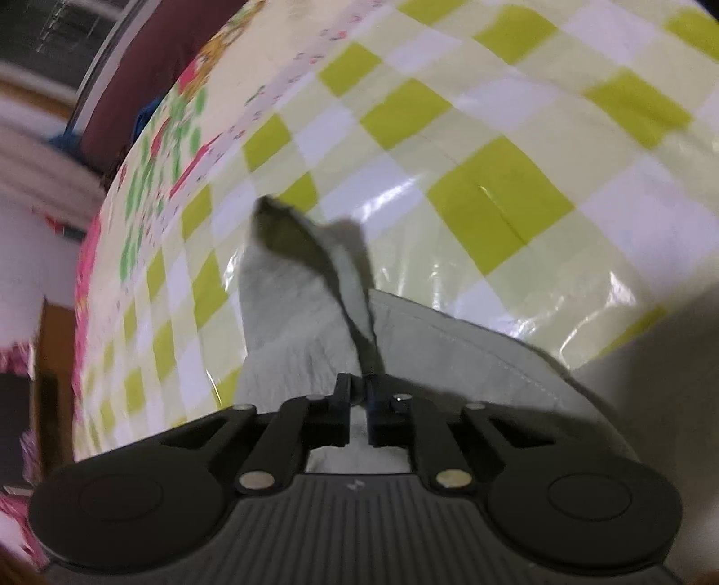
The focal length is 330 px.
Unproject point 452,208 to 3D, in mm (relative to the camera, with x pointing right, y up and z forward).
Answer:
(42, 38, 136)

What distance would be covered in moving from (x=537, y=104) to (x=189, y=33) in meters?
1.760

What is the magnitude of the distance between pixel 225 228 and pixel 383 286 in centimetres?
17.0

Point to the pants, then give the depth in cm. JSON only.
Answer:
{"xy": [313, 288], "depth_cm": 15.4}

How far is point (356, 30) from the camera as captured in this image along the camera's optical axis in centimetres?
23.6

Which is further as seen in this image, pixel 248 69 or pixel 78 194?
pixel 78 194

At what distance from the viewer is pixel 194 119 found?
41.4 centimetres

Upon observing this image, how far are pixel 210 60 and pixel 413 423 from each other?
0.746 m

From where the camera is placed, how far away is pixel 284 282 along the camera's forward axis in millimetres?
165

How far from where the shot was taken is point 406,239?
0.486 ft

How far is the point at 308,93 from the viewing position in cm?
25.0

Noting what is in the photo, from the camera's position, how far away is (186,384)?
241 millimetres

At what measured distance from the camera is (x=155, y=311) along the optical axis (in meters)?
0.315

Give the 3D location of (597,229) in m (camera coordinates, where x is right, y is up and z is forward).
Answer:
(0.085, 0.024, 0.093)

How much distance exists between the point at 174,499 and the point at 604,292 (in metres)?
0.127

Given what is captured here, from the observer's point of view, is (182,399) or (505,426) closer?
(505,426)

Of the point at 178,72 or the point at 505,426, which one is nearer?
the point at 505,426

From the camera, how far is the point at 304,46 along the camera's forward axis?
0.920ft
